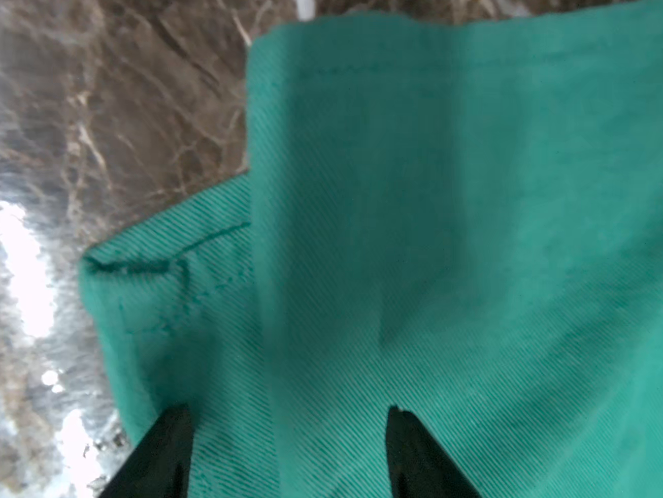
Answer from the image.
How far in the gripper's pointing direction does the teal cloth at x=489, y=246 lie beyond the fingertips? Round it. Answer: About 4 cm along the axis.
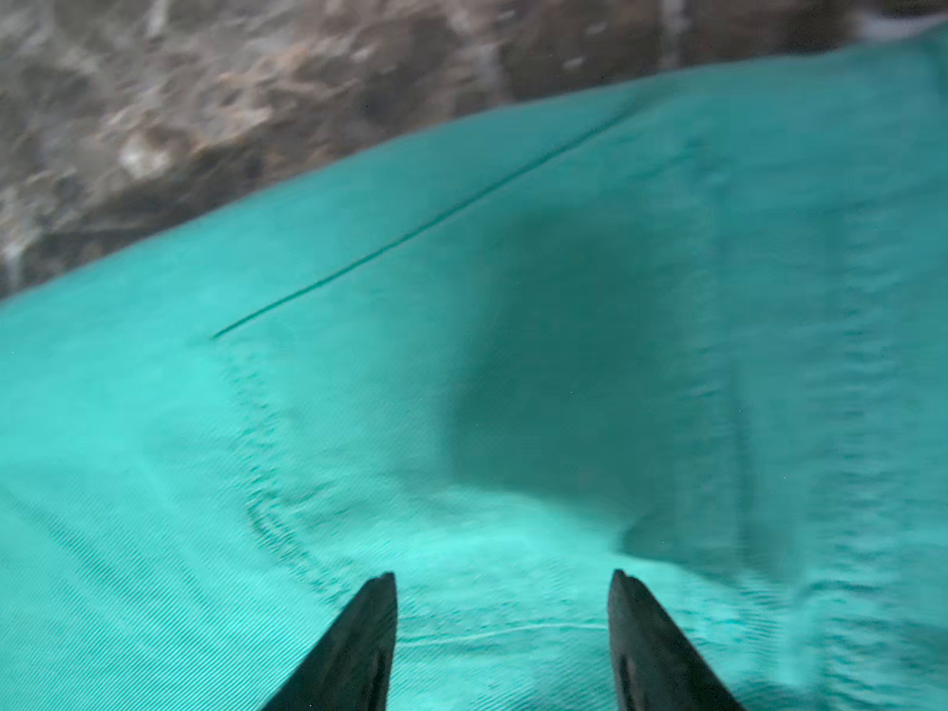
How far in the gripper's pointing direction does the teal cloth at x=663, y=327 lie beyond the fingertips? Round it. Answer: About 4 cm along the axis.
